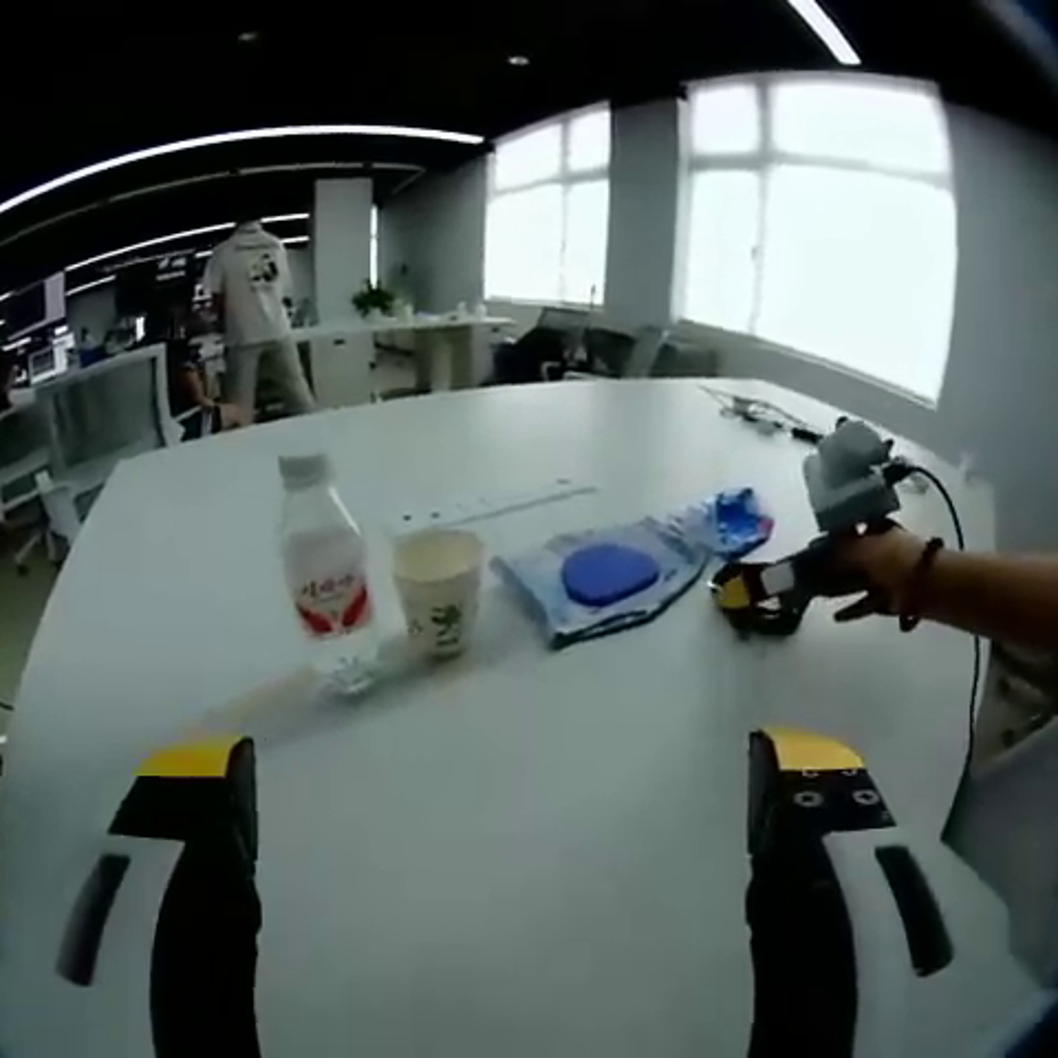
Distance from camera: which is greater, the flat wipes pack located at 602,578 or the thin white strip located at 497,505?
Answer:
the thin white strip
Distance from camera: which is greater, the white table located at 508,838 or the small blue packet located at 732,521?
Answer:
the small blue packet
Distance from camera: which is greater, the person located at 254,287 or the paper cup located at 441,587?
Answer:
the person
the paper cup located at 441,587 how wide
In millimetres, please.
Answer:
56 mm
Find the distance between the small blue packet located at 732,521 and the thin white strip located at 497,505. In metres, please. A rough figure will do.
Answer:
0.30 m
